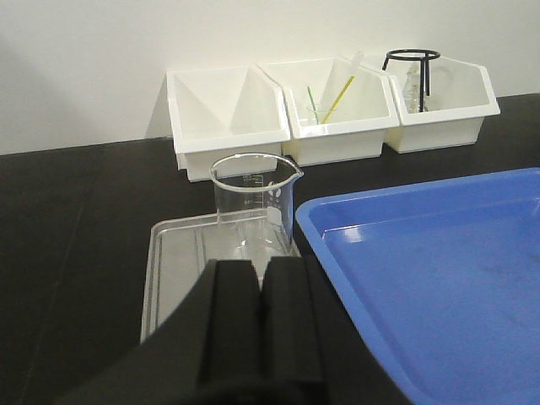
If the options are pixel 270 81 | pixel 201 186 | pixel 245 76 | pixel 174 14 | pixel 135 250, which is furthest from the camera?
pixel 245 76

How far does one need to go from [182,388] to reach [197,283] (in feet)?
0.132

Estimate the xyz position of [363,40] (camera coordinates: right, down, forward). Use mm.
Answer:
(189, -261, 755)

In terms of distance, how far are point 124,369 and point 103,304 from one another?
32.5 cm

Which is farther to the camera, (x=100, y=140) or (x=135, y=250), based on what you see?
(x=100, y=140)

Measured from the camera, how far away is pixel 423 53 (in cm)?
68.6

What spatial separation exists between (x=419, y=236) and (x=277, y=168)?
0.171m

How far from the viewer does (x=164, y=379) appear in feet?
0.212

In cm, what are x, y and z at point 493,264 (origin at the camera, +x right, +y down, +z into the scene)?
(21.5, 7.4, 38.4)

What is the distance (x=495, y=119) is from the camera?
0.741 m

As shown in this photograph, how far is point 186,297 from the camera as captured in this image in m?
0.095

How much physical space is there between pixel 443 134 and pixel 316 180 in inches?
8.61

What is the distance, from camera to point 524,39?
82.4cm

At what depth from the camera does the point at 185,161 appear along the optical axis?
0.597 metres

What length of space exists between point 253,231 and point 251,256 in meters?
0.027

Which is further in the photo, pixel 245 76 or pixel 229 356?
pixel 245 76

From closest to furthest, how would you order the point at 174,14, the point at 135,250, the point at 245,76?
the point at 135,250, the point at 174,14, the point at 245,76

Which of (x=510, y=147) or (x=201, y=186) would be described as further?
(x=510, y=147)

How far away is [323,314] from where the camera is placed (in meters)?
0.091

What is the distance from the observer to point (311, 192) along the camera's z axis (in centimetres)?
52.8

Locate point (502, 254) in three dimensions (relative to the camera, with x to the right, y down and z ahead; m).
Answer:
(0.231, 0.067, 0.396)

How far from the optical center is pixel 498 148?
62.6 centimetres

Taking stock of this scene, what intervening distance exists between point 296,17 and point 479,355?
59.0 cm
